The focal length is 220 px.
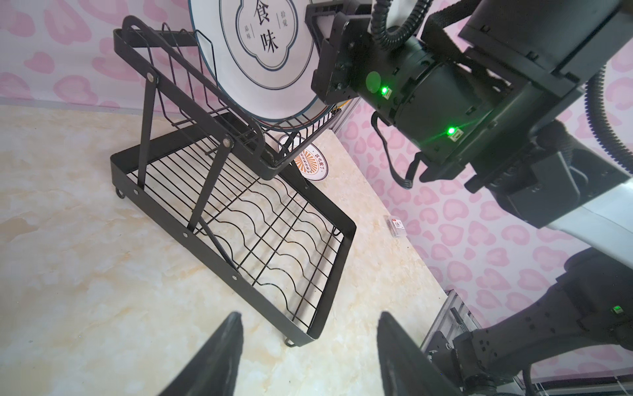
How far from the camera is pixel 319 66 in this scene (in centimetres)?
19.0

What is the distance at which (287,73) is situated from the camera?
283 mm

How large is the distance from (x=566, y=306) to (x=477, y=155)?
29.4cm

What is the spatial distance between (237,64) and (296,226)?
0.319 m

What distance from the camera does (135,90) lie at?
47.5 cm

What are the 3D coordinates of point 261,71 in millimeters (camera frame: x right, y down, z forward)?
(-62, -159, 297)

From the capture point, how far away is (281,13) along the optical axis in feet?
0.826

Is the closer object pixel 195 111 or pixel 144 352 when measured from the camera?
pixel 195 111

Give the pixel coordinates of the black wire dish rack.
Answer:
(209, 255)

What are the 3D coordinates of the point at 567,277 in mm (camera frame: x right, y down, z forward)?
(348, 99, 296)

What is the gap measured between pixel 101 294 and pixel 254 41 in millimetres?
368

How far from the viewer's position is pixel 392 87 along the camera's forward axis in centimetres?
16.6

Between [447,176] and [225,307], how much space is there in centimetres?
35.8

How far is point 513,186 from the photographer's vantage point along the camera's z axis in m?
0.153

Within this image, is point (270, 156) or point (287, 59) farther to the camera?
point (287, 59)

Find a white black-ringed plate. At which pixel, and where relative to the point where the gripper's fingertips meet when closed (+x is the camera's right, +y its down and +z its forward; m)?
(240, 68), offset (-0.092, -0.217, 0.210)

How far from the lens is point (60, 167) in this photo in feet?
1.138

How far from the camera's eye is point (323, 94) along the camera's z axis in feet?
0.649

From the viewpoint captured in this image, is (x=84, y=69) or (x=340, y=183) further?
(x=340, y=183)
